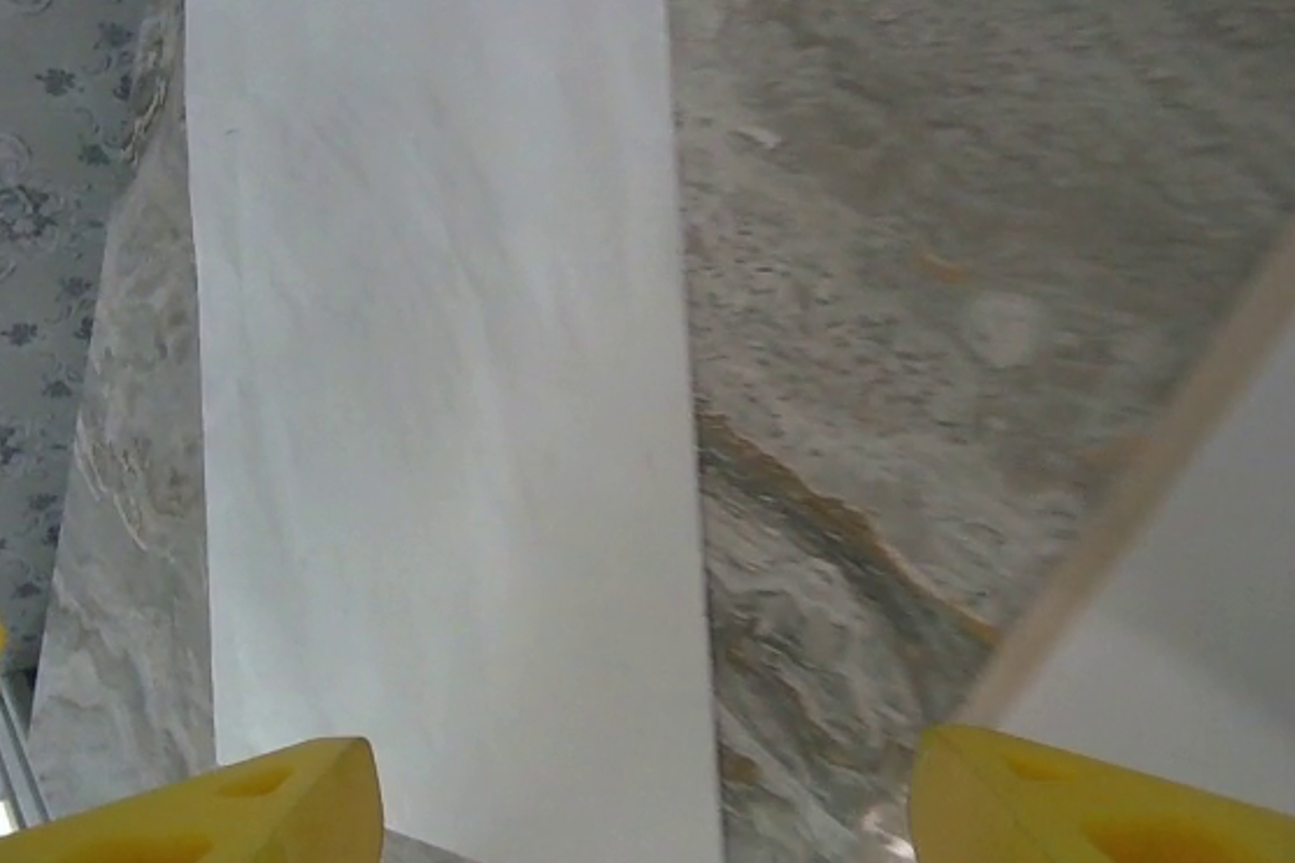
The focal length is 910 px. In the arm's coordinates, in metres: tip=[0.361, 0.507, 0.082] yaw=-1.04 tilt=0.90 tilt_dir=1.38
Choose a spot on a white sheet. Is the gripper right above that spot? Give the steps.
White sheet: at (449, 440)
Where the gripper would land: (905, 692)
Offset right in the image ≈ -0.109 m
Offset up in the image ≈ 0.045 m
Image right, in the arm's axes = (cos(yaw), sin(yaw)) = (cos(-1.04), sin(-1.04)) = (0.506, -0.862)
Image up, in the arm's axes = (-sin(yaw), cos(yaw)) = (0.862, 0.506)
Move = offset right · image right + offset up · image up = -0.109 · (0.506, -0.862) + 0.045 · (0.862, 0.506) = (-0.016, 0.117) m
New position = tip + move = (0.361, 0.507) + (-0.016, 0.117) = (0.345, 0.624) m
Distance to move = √((-0.016)² + 0.117²) = 0.118 m
Lined up (within 0.02 m)? 0.118 ≥ 0.02, so no
